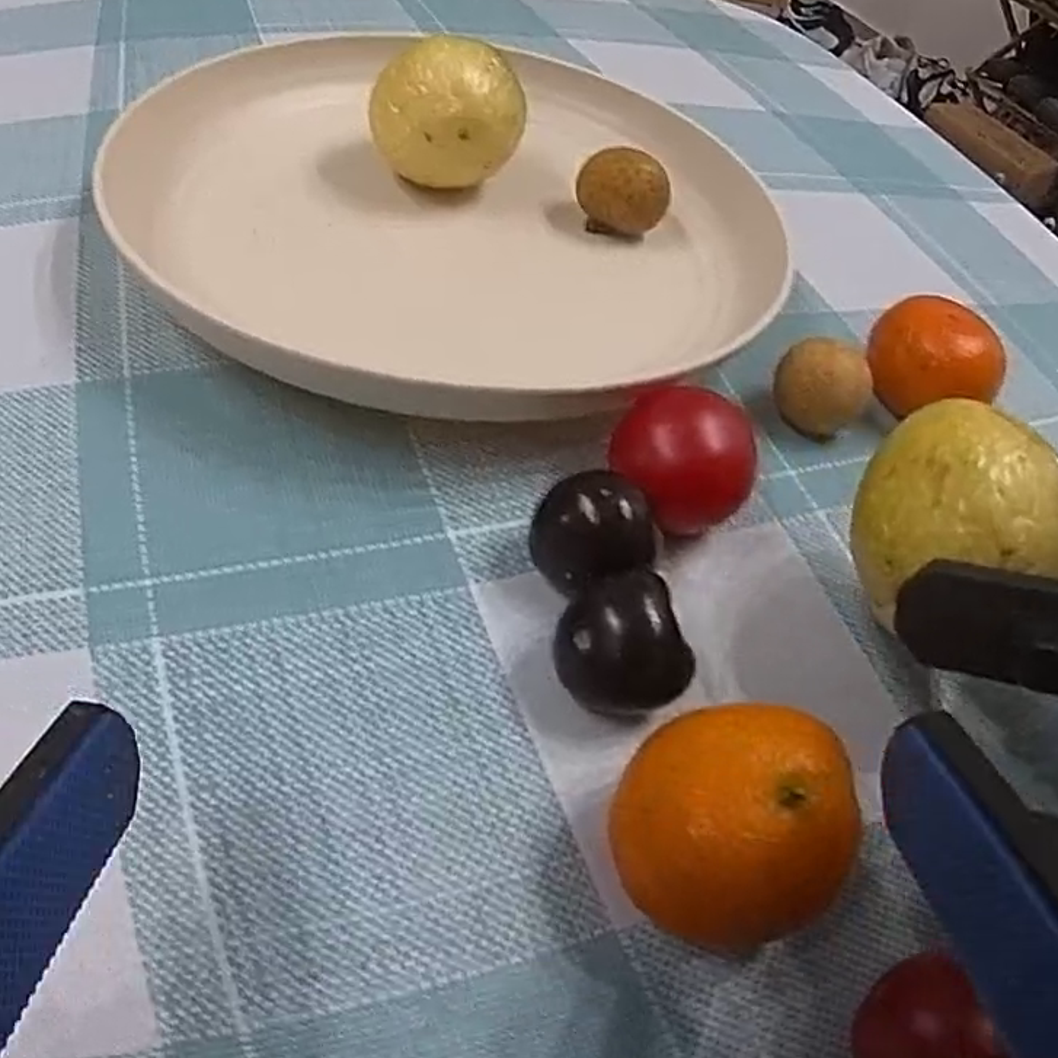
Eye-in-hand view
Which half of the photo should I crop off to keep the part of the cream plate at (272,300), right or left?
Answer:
Right.
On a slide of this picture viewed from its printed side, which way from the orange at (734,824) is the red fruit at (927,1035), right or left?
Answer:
Right.
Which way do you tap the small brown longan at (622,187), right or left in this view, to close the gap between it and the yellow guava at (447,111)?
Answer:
Left.
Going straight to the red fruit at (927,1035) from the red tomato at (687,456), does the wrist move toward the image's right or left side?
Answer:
Right.
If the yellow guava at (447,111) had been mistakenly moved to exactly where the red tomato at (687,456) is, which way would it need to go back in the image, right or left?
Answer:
Left.
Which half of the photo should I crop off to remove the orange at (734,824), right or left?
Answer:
Right.
